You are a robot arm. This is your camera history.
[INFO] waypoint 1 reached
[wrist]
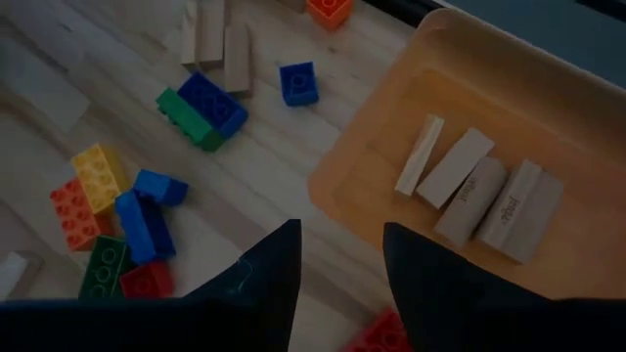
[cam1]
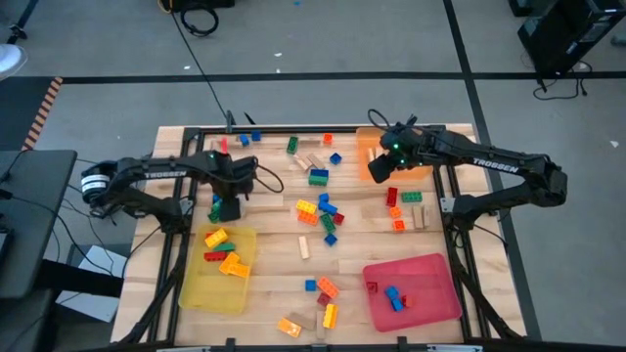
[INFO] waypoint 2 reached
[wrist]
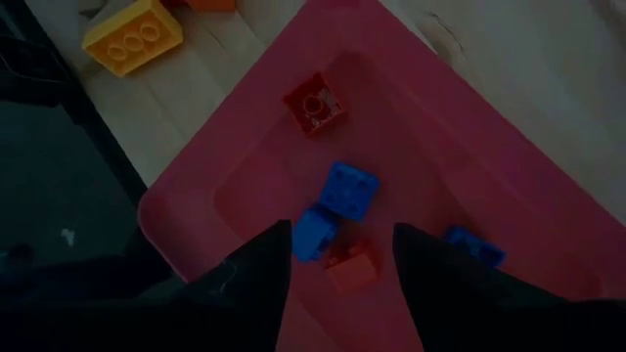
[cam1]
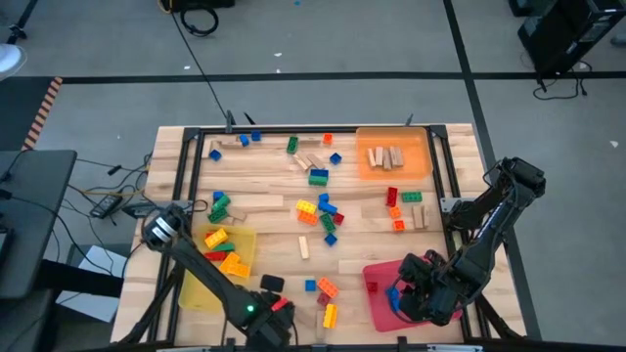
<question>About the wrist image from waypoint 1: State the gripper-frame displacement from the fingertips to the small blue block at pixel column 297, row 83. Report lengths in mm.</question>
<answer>left 28mm, up 33mm and forward 214mm</answer>
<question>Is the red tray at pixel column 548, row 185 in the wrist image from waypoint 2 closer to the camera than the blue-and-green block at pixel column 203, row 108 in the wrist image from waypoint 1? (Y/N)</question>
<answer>Y</answer>
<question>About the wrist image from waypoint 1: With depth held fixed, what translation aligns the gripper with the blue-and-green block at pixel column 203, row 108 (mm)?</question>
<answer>left 115mm and up 12mm</answer>
